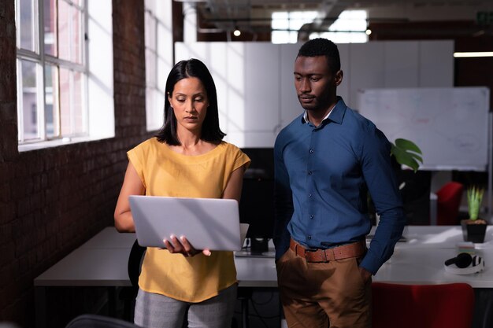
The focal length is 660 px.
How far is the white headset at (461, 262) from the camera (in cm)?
298.6
